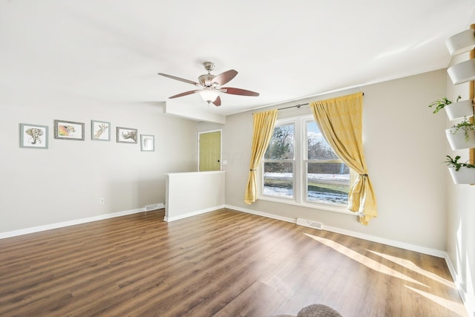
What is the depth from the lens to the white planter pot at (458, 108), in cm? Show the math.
Opposite edges: (446, 112), (472, 106)
True size across the line of sight ≈ 20.0 cm
Size in pixels = √((472 − 446)² + (112 − 106)²) = 27 px
Focal length ≈ 190 px
Depth = focal length × true size / size in pixels = 190 × 20.0 / 27 = 140.7 cm
